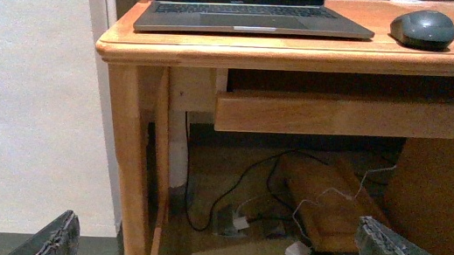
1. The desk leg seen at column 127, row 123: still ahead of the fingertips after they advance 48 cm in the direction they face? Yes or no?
No
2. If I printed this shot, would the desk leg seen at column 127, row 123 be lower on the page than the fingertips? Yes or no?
No
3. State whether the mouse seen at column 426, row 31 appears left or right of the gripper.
Right
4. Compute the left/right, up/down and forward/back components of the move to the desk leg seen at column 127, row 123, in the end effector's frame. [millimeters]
86 mm left / 126 mm down / 343 mm forward
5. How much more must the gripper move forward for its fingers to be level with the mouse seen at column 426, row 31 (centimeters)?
34 cm
